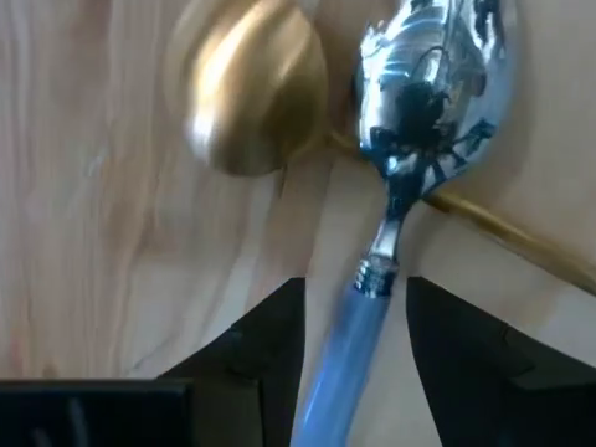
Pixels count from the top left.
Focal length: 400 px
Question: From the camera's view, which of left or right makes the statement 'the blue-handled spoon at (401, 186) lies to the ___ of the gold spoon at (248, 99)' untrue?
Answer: left

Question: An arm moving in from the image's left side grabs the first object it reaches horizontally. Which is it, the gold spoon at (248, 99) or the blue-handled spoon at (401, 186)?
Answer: the gold spoon

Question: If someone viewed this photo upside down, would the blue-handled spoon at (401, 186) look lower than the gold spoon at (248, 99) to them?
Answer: no

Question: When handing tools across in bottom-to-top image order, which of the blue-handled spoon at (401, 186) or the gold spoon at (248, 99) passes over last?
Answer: the gold spoon

